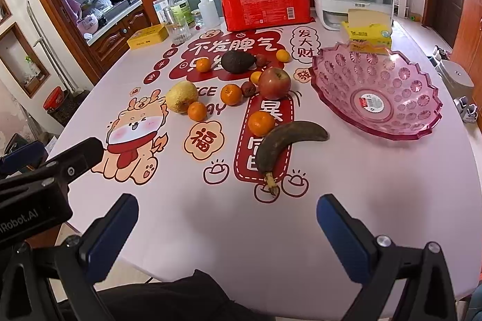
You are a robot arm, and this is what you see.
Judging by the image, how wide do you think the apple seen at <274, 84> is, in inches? 2.4 inches
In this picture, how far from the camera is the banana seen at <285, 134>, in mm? 337 millimeters
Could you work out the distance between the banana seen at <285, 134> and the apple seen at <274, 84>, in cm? 10.7 centimeters
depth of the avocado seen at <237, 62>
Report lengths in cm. 47.6 centimeters
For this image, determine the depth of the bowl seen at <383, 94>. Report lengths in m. 0.357 meters
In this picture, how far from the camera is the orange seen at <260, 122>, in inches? 14.1 inches
